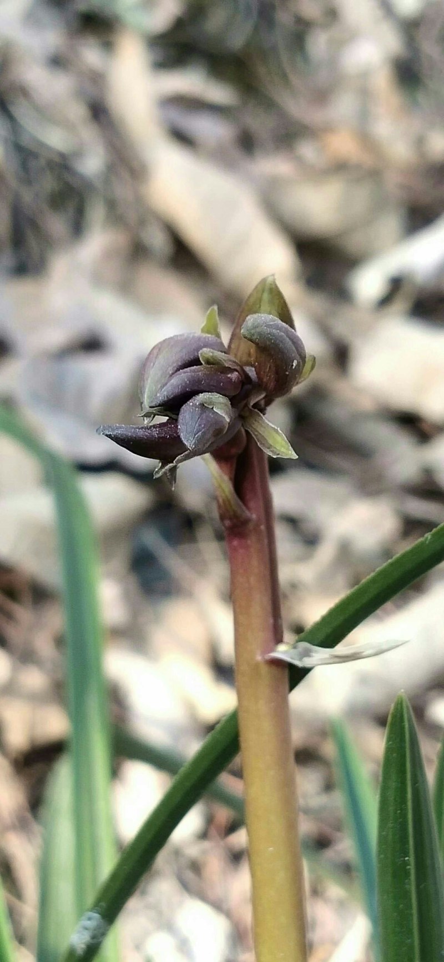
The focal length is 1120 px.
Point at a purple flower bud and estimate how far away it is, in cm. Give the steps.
Pixel: (196, 386)
Edge pixels: (151, 405), (240, 374)
Apparent size = √((240 - 151)² + (405 - 374)²) = 94 px
True size ≈ 1.3 cm
Distance = focal length · true size / apparent size = 1120 · 1.3 / 94 = 15.5 cm
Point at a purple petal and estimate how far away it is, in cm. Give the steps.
Pixel: (147, 440)
Edge pixels: (97, 431), (186, 445)
Apparent size = √((186 - 97)² + (445 - 431)²) = 90 px
True size ≈ 1.2 cm
Distance = focal length · true size / apparent size = 1120 · 1.2 / 90 = 14.9 cm
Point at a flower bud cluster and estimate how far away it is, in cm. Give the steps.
Pixel: (216, 386)
Edge pixels: (136, 453), (293, 324)
Apparent size = √((293 - 136)² + (453 - 324)²) = 203 px
True size ≈ 2.8 cm
Distance = focal length · true size / apparent size = 1120 · 2.8 / 203 = 15.4 cm
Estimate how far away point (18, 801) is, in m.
0.34
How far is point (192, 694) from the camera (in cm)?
37.0
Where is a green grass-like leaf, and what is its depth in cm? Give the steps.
Pixel: (359, 815)
Edge pixels: (338, 719), (377, 955)
Apparent size = √((377 - 338)² + (955 - 719)²) = 239 px
True size ≈ 5.7 cm
Distance = focal length · true size / apparent size = 1120 · 5.7 / 239 = 26.7 cm
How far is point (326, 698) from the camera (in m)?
0.36
